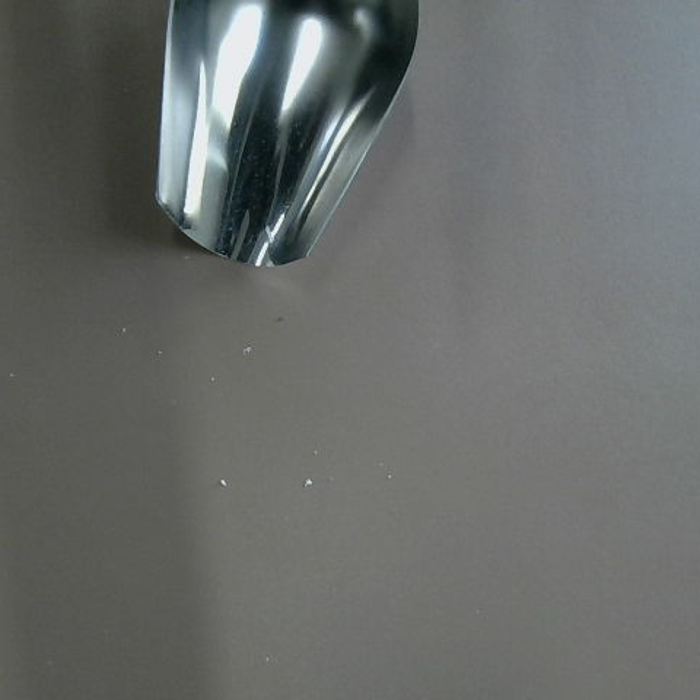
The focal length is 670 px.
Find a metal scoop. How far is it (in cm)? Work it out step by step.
Pixel: (277, 124)
Opposite edges: (159, 124), (376, 135)
Size in the image = √((376 - 159)² + (135 - 124)²) = 217 px
Real size ≈ 8.8 cm
Depth = focal length × real size / size in the image = 670 × 8.8 / 217 = 27.2 cm
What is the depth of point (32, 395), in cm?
30.5
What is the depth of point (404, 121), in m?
0.306
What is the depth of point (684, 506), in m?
0.325
